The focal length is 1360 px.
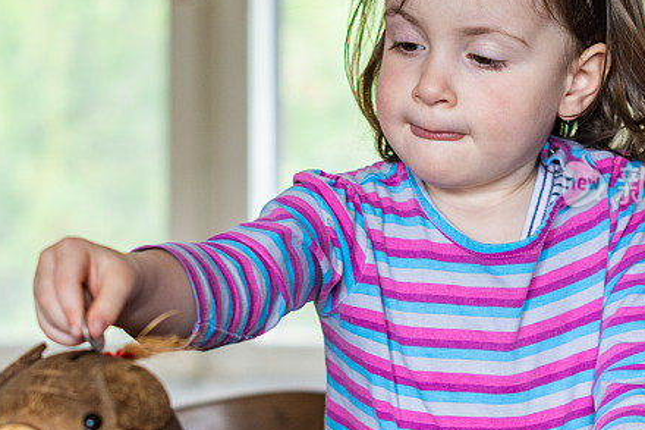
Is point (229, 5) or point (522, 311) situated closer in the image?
point (522, 311)

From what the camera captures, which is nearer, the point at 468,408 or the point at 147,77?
the point at 468,408

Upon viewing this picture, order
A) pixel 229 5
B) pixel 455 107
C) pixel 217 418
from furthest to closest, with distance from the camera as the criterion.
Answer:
pixel 229 5 → pixel 217 418 → pixel 455 107

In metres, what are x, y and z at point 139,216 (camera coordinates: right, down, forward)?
(-0.39, 0.00, 2.88)

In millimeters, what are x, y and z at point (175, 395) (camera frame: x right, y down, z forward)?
(-298, 364, 2758)

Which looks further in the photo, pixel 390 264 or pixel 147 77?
pixel 147 77

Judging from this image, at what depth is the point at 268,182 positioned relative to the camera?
2.83m

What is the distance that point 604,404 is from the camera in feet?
3.23

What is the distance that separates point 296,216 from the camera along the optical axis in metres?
1.06

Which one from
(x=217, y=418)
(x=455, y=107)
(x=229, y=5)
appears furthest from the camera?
(x=229, y=5)

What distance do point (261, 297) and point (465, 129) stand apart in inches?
9.3

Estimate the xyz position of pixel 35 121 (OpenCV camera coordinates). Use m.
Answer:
(-0.62, -0.20, 2.96)

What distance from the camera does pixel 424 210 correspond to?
3.69 ft

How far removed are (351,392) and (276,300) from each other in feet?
0.72

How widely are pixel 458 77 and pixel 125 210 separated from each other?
1.93 metres

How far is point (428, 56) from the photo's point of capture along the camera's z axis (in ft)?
3.41

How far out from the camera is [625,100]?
1192 millimetres

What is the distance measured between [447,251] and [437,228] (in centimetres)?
2

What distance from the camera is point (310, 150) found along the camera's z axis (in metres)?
2.81

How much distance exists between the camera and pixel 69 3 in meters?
2.93

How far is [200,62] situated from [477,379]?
182 centimetres

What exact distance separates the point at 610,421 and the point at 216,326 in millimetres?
290

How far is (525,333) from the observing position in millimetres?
1091
